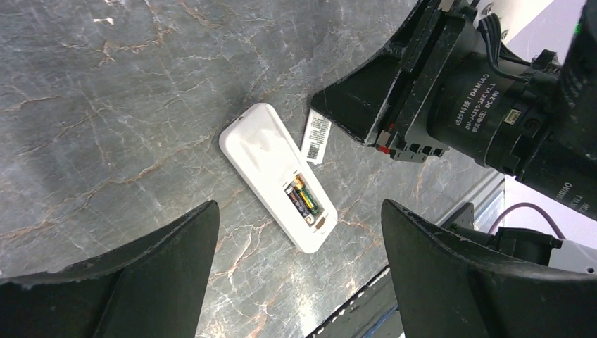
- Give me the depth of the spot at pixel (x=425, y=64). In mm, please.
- 170 mm
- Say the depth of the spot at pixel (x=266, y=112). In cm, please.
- 21.6 cm
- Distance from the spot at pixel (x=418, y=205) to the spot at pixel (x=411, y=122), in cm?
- 27.0 cm
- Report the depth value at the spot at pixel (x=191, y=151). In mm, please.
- 200 mm
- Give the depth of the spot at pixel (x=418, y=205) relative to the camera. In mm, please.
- 417 mm
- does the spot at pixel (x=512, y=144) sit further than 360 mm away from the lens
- nope
